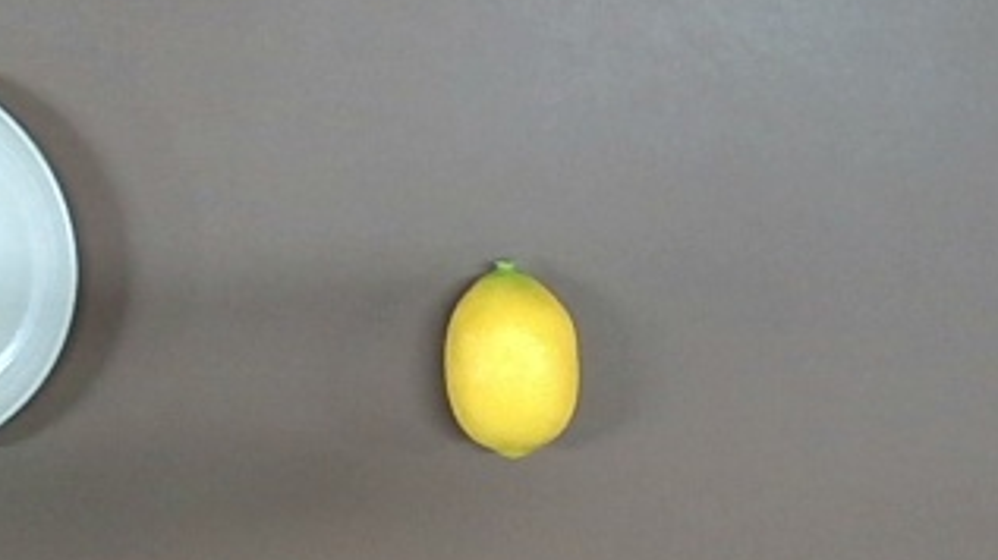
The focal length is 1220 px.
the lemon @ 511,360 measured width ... 6 cm.
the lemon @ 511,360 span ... 9 cm.
